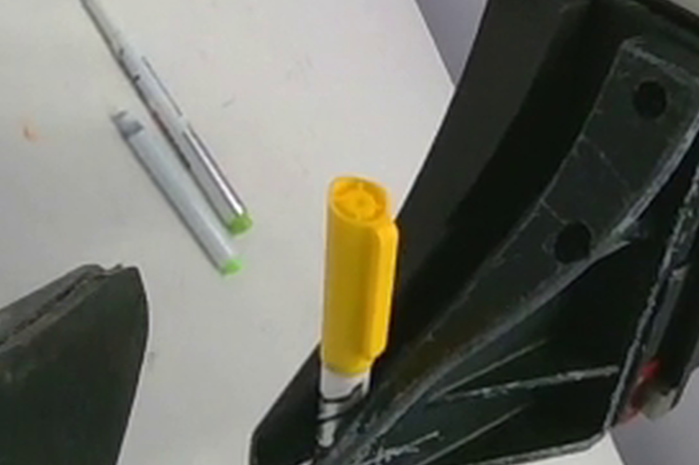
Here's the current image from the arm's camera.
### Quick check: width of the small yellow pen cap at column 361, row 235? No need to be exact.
13 millimetres

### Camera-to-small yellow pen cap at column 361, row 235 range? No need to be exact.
181 millimetres

